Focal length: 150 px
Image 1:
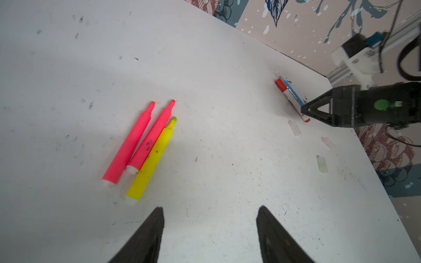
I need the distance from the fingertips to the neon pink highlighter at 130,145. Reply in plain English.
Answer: Measured at the fingertips, my distance to the neon pink highlighter at 130,145 is 13.6 centimeters.
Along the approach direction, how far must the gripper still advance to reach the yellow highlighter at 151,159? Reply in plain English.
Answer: Measured along the approach axis, the fingertips are short of the yellow highlighter at 151,159 by 9.1 centimeters.
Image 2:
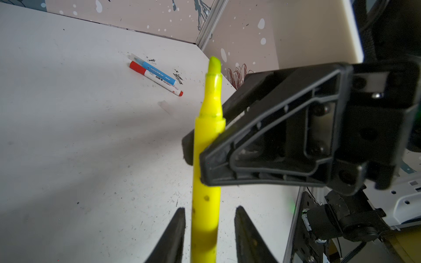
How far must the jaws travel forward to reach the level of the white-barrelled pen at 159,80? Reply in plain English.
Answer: The gripper's remaining advance to be level with the white-barrelled pen at 159,80 is 34.6 centimeters.
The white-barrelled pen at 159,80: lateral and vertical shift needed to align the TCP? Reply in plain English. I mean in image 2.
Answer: Pointing the fingers straight at the white-barrelled pen at 159,80 calls for a shift of 12.8 centimeters to the left and 1.7 centimeters up.
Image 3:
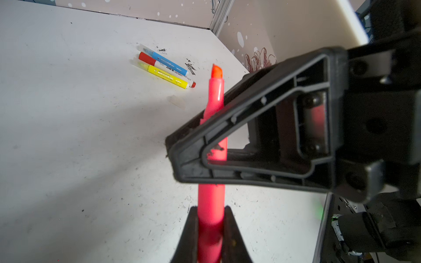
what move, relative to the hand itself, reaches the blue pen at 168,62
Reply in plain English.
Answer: The three-part move needed to put the fingertips on the blue pen at 168,62 is 10.0 centimeters to the left, 5.8 centimeters up and 34.7 centimeters forward.
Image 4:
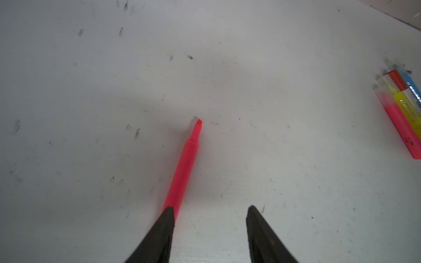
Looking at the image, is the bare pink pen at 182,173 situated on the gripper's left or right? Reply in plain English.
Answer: Relative to the end effector, the bare pink pen at 182,173 falls on the left.
